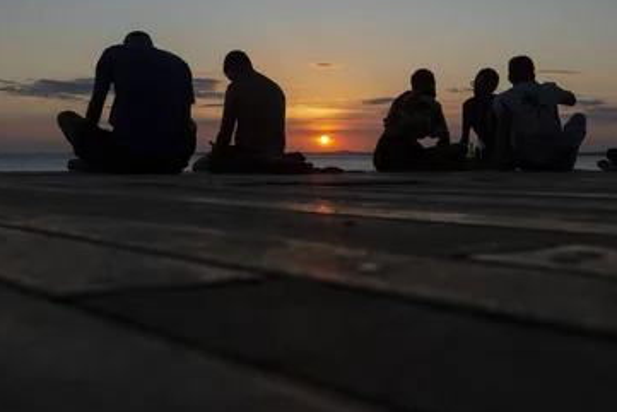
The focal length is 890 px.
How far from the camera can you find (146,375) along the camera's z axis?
1.94ft

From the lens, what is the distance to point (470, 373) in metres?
0.59

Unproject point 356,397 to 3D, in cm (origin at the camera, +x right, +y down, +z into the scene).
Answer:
(3, 12, 55)

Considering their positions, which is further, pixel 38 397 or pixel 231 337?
pixel 231 337

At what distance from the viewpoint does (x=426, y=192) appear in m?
3.13

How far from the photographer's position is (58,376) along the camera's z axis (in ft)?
1.93

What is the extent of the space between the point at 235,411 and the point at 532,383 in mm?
194

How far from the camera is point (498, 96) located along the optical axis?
7.74 m

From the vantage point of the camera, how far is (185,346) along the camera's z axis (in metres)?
0.68

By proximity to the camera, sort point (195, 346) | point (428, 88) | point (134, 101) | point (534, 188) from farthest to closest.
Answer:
point (428, 88), point (134, 101), point (534, 188), point (195, 346)

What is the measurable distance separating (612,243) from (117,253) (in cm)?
74

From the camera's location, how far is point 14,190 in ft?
11.6

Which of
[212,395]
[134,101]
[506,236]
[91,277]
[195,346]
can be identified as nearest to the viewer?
[212,395]

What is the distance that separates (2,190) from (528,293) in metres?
3.05

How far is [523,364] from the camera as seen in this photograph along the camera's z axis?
0.62 m

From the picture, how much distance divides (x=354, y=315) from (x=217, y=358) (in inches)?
7.1

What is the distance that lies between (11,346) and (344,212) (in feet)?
4.68

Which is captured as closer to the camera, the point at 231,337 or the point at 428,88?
the point at 231,337

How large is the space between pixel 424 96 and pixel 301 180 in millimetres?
3554

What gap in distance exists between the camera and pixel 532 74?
808cm

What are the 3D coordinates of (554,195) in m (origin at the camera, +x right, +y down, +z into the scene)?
(0.78, -0.03, 2.80)

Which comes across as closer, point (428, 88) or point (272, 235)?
point (272, 235)

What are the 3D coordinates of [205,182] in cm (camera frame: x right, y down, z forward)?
(-52, -12, 452)
